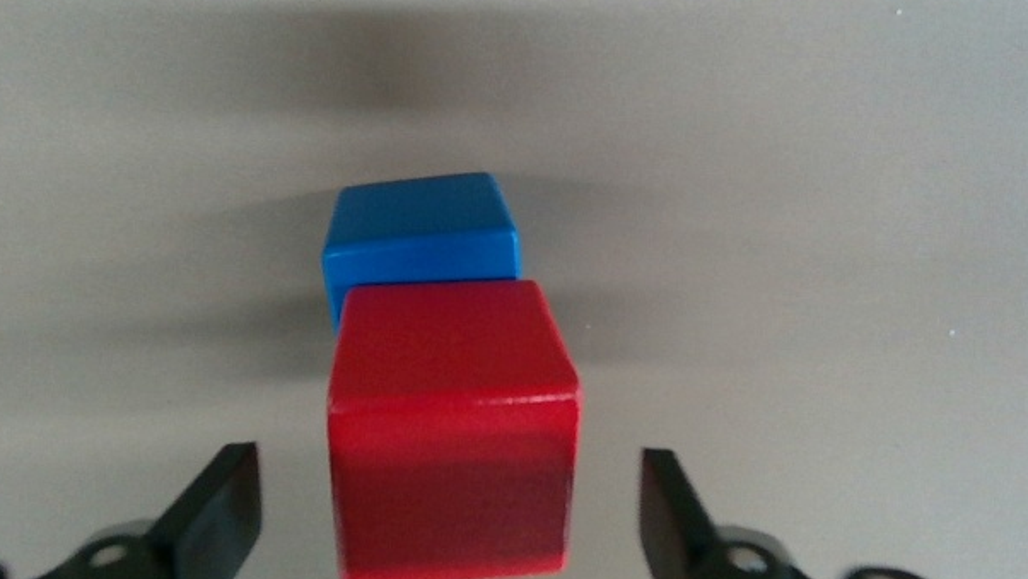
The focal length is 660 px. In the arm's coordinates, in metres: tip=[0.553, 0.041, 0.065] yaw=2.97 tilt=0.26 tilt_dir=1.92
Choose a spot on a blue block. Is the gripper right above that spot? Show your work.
Blue block: pixel (424, 229)
Going straight down, the gripper lands at: (456, 463)
Offset right in the picture ≈ -0.004 m
Offset up in the picture ≈ 0.052 m
Picture right, in the arm's axes = (cos(yaw), sin(yaw)) = (cos(2.97), sin(2.97)) = (-0.985, 0.171)
Picture up, in the arm's axes = (-sin(yaw), cos(yaw)) = (-0.171, -0.985)
Move = offset right · picture right + offset up · picture up = -0.004 · (-0.985, 0.171) + 0.052 · (-0.171, -0.985) = (-0.005, -0.052) m
New position = tip + move = (0.553, 0.041) + (-0.005, -0.052) = (0.548, -0.011) m
Length of the move = √((-0.005)² + (-0.052)²) = 0.052 m
Lined up (within 0.02 m)? 0.052 ≥ 0.02, so no
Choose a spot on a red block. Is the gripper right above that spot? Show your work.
Red block: pixel (455, 395)
Going straight down, the gripper lands at: (456, 463)
Offset right in the picture ≈ -0.001 m
Offset up in the picture ≈ 0.038 m
Picture right, in the arm's axes = (cos(yaw), sin(yaw)) = (cos(2.97), sin(2.97)) = (-0.985, 0.171)
Picture up, in the arm's axes = (-sin(yaw), cos(yaw)) = (-0.171, -0.985)
Move = offset right · picture right + offset up · picture up = -0.001 · (-0.985, 0.171) + 0.038 · (-0.171, -0.985) = (-0.006, -0.038) m
New position = tip + move = (0.553, 0.041) + (-0.006, -0.038) = (0.547, 0.003) m
Length of the move = √((-0.006)² + (-0.038)²) = 0.038 m
Lined up (within 0.02 m)? 0.038 ≥ 0.02, so no
